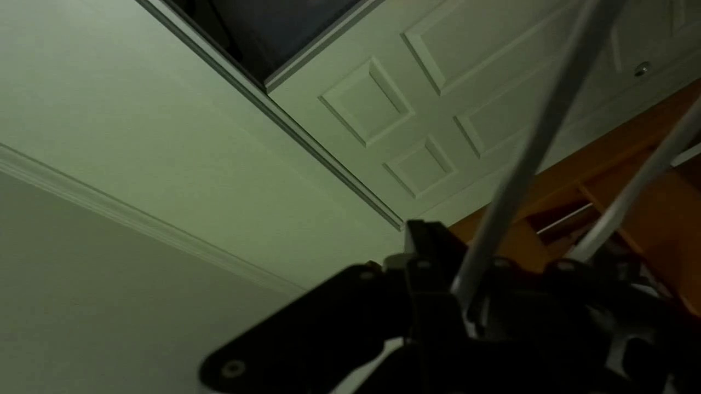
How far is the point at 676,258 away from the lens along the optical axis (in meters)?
0.436

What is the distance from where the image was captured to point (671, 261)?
43.8 cm

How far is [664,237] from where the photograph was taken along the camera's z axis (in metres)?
0.453

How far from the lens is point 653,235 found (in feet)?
1.512

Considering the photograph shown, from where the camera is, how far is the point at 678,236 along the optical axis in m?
0.446
